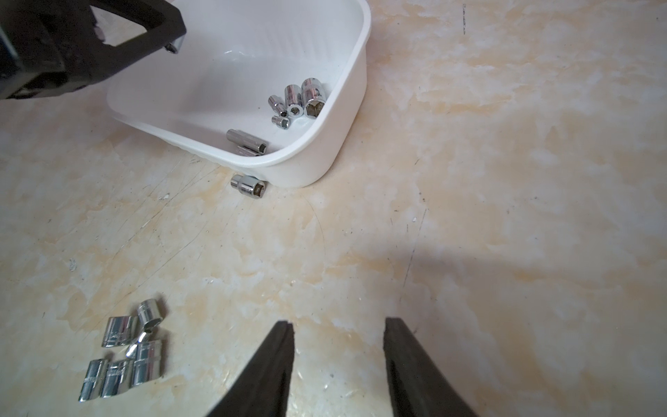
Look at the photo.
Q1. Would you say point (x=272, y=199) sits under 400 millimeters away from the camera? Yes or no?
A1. yes

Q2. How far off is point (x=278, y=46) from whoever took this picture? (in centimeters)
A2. 27.4 centimeters

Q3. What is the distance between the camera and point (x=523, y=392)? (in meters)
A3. 0.134 meters

